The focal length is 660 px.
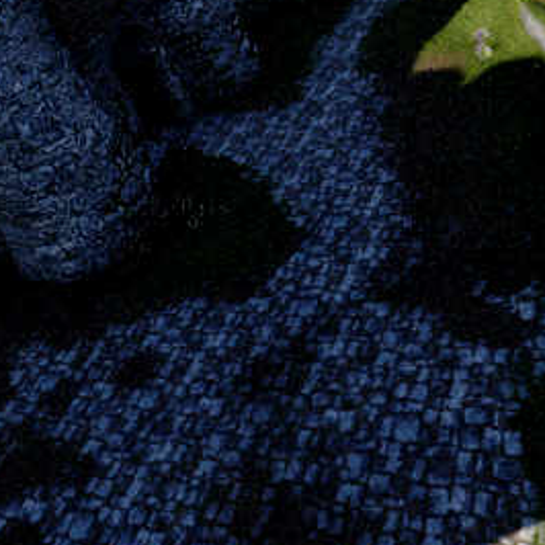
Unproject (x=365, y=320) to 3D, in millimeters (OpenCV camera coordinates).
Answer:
(1888, 950, 13653)

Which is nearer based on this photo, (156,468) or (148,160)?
(156,468)

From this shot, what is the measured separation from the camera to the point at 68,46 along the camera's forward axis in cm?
1583

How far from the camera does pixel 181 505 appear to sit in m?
11.9

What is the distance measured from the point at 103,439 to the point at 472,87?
13684 mm

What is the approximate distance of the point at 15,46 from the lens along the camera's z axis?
14.4 metres

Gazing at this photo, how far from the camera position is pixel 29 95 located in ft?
48.6

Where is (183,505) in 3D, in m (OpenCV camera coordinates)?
(-1.61, 4.09, 11.88)

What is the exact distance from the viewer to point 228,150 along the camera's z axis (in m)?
20.2

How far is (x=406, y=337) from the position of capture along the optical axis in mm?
12933

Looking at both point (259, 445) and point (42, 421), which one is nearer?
point (259, 445)

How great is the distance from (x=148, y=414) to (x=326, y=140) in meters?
9.43

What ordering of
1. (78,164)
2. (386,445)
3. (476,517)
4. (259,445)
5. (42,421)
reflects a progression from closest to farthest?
(476,517), (386,445), (259,445), (42,421), (78,164)

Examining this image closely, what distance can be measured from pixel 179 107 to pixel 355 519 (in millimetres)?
15584

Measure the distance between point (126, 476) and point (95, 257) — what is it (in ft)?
21.7

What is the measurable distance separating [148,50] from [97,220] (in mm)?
6852

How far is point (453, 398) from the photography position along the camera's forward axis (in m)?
11.5

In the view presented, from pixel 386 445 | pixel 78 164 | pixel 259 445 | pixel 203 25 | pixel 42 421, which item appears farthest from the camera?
pixel 203 25

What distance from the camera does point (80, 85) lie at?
53.7 feet

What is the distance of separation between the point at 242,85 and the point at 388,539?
16.9 metres

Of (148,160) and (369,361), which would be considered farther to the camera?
(148,160)

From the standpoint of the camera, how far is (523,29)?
750 inches

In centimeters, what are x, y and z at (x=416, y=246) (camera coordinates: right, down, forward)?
(321, -62, 1482)
